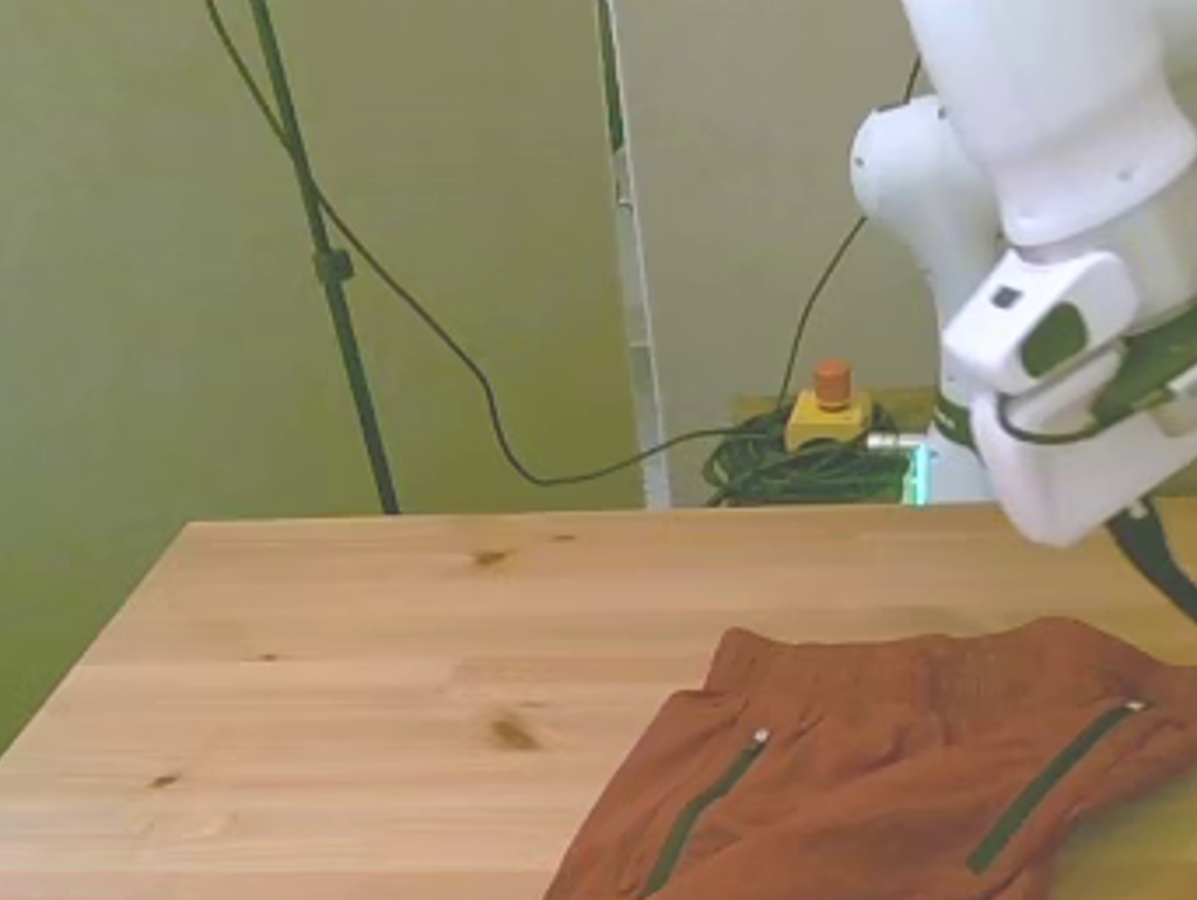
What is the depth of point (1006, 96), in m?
0.524
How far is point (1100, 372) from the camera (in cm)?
57.9
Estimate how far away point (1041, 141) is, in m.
0.531
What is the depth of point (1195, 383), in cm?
60.4
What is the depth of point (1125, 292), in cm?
55.6
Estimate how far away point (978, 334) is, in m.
0.590
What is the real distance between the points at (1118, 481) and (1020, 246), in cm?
11.2
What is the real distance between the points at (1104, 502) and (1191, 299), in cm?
9.7
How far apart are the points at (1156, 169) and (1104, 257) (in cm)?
3.8
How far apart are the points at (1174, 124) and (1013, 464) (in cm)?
14.8
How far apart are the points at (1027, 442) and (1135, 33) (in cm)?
16.3
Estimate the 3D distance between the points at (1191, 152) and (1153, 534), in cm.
16.9
